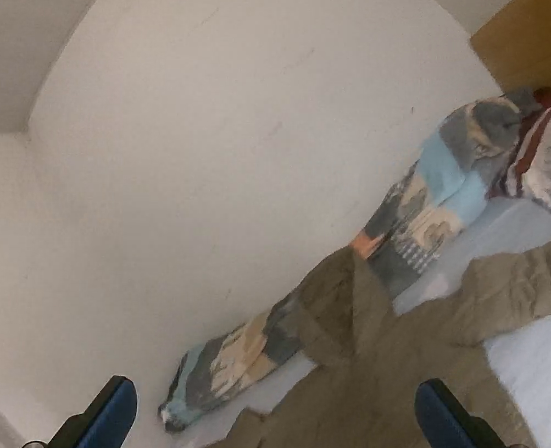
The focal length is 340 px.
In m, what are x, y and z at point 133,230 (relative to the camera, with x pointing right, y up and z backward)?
(-0.741, -0.016, -1.666)

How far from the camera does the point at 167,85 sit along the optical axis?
143.4cm

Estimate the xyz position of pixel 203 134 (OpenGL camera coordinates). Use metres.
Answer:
(-0.316, 0.406, -1.457)

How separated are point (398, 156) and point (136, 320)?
1401mm

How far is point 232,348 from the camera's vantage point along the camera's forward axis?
1.283 meters

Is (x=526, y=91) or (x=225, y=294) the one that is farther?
(x=225, y=294)

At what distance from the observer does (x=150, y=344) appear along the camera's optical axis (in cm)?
147.0

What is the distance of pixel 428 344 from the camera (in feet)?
1.653

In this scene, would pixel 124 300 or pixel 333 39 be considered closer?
pixel 333 39

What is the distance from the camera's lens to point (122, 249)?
5.613ft

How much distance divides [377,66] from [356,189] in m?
0.523

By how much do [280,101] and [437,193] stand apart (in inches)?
30.45

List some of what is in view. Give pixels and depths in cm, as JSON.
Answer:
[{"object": "rolled patterned blanket", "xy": [397, 232], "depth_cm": 97.2}, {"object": "white wall", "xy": [199, 122], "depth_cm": 144.7}]

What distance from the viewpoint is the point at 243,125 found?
140.7 centimetres

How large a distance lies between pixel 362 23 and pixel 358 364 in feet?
4.102

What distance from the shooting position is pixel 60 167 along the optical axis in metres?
1.684

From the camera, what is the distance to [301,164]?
1392mm

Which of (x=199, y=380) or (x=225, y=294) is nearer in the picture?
(x=199, y=380)
